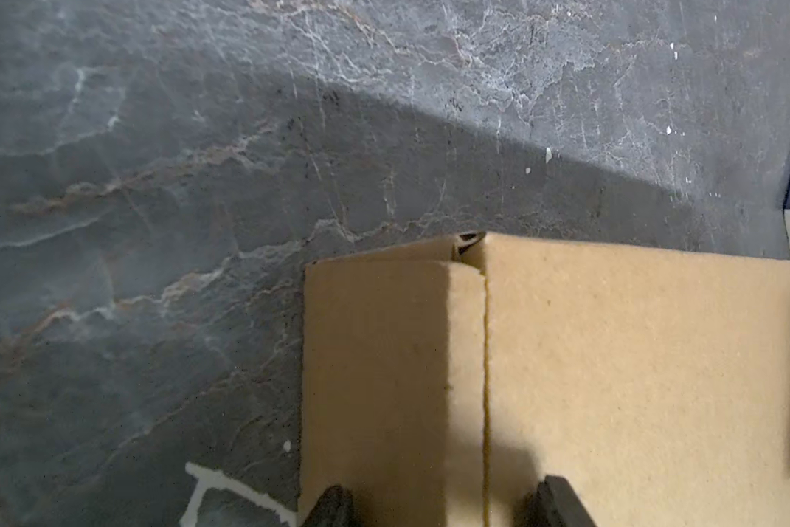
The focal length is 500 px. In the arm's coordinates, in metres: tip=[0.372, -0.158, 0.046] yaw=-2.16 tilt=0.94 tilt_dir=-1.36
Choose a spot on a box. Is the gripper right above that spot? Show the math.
Box: at (501, 359)
Spot straight below the gripper: (439, 521)
Error right in the picture ≈ 0.004 m
Error up in the picture ≈ 0.029 m
Picture right, in the arm's axes = (cos(yaw), sin(yaw)) = (cos(-2.16), sin(-2.16)) = (-0.556, -0.831)
Picture up, in the arm's axes = (-sin(yaw), cos(yaw)) = (0.831, -0.556)
Move = error right * picture right + error up * picture up = 0.004 * (-0.556, -0.831) + 0.029 * (0.831, -0.556) = (0.022, -0.019) m
Target = tip + move = (0.372, -0.158) + (0.022, -0.019) = (0.394, -0.177) m
Length of the move = sqrt(0.022^2 + (-0.019)^2) = 0.029 m
Lined up (within 0.02 m)? 0.029 >= 0.02, so no
